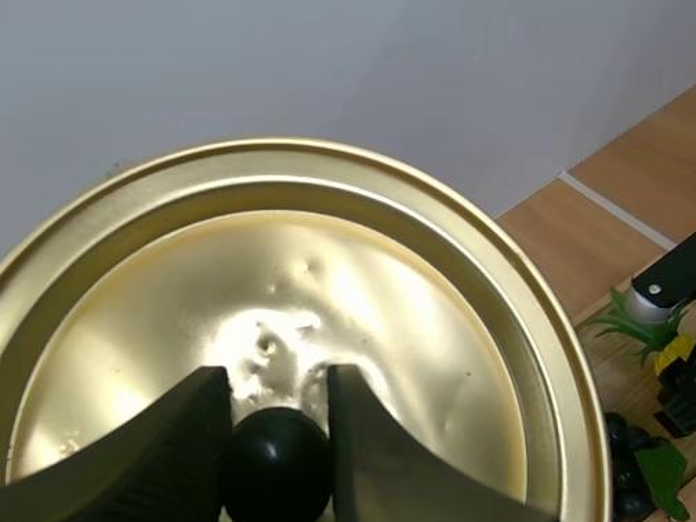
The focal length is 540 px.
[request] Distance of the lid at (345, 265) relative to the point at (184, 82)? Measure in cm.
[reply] 19 cm
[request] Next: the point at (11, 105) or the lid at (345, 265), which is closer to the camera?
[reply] the lid at (345, 265)
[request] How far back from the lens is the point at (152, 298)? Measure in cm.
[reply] 17 cm
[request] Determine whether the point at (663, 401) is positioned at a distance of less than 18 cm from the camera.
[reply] no
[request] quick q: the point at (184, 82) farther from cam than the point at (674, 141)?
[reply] no
